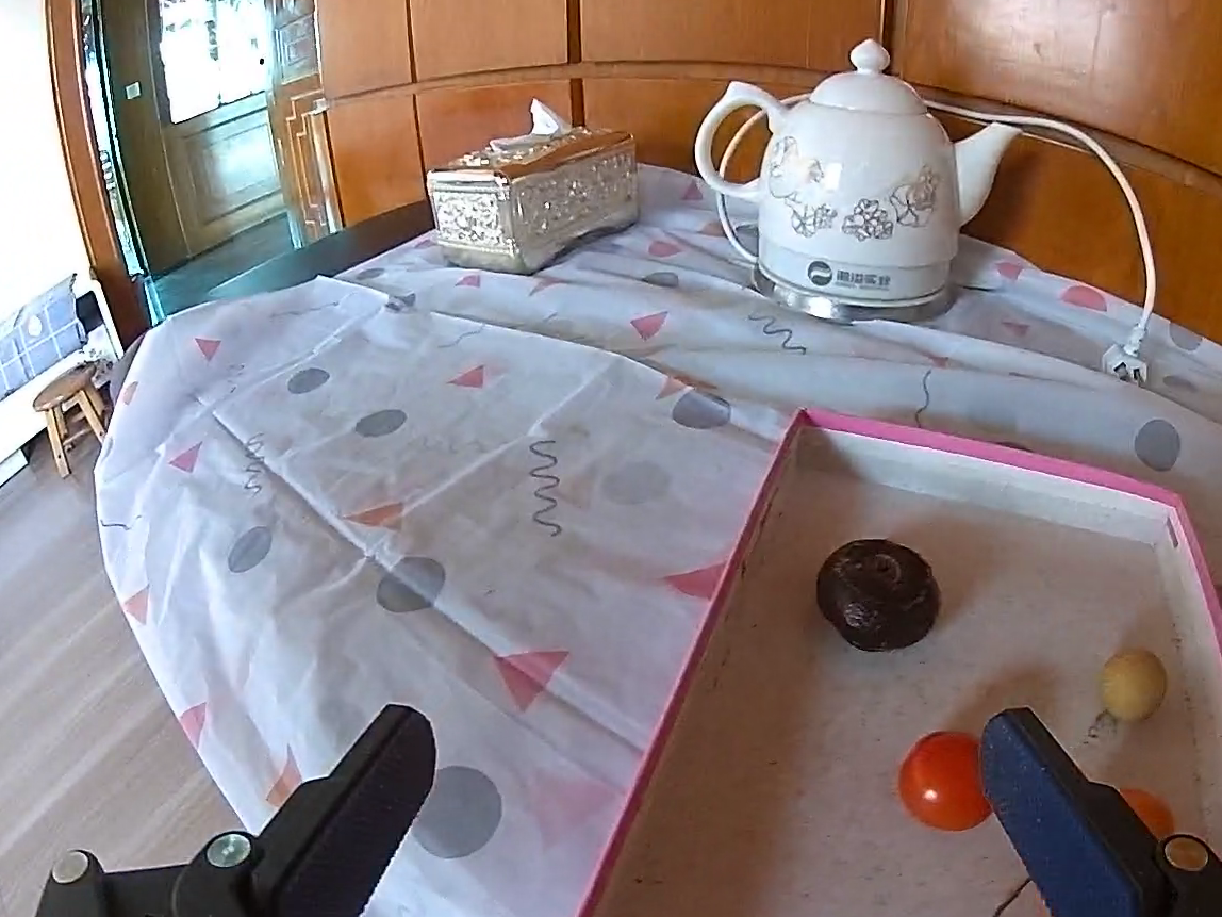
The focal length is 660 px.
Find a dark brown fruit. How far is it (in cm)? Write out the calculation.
Pixel: (879, 594)
Edges: (816, 595), (939, 595)
Apparent size = 939 - 816 = 123 px
Physical size ≈ 4.1 cm
Distance = focal length * physical size / apparent size = 660 * 4.1 / 123 = 22.0 cm
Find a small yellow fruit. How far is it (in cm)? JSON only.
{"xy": [1134, 681], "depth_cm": 17.8}
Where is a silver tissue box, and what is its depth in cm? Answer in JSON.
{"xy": [507, 205], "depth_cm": 45.2}
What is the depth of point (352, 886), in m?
0.071
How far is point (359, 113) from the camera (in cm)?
88.1
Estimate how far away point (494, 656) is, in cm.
21.3
